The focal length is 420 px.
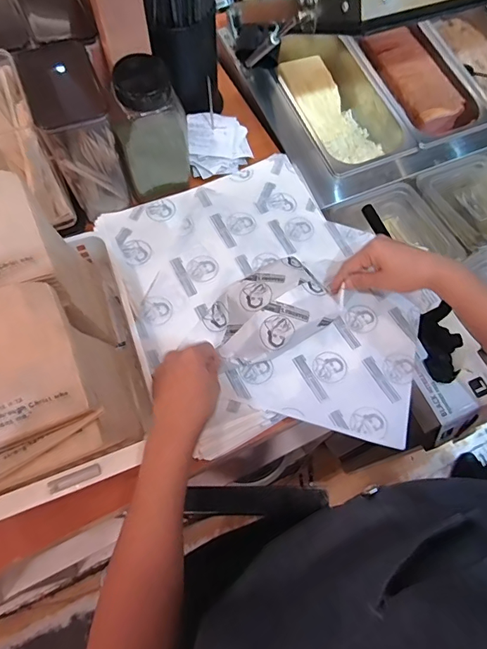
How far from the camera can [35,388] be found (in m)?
0.34

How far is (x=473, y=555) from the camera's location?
266 millimetres

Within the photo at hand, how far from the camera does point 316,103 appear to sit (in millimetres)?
779

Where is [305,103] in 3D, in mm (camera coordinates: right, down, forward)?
(116, -418, 778)

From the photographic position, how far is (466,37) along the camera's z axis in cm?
85.8

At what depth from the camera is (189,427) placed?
397 mm

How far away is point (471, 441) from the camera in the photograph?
1353mm

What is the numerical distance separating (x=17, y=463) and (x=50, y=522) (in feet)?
0.46

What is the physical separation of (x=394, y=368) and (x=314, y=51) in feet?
2.12

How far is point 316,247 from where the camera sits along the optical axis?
1.958 feet

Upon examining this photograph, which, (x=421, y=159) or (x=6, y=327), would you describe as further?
(x=421, y=159)

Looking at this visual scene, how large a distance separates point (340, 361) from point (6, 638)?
116.3cm

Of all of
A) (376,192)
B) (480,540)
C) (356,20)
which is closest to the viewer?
(480,540)

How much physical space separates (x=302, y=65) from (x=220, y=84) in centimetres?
15.9

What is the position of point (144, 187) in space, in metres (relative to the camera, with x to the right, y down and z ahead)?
(-0.144, -0.201, 0.614)

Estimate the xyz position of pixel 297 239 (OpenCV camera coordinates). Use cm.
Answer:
(7.7, -12.3, 60.1)

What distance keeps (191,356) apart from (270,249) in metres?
0.23

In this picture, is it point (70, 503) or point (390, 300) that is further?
point (390, 300)

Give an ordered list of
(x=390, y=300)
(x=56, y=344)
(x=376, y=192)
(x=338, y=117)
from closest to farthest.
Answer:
1. (x=56, y=344)
2. (x=390, y=300)
3. (x=376, y=192)
4. (x=338, y=117)

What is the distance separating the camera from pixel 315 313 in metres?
0.51

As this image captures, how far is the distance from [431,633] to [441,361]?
0.42 m

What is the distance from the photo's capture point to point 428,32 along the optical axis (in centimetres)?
77.8

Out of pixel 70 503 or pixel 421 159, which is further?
pixel 421 159
